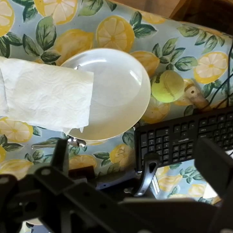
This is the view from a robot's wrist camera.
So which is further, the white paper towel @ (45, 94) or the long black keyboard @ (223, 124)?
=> long black keyboard
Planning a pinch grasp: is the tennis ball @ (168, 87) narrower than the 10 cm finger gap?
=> Yes
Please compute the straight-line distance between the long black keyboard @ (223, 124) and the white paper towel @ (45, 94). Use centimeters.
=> 44.1
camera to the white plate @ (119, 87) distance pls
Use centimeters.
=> 50.8
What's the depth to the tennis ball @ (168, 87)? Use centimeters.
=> 46.8
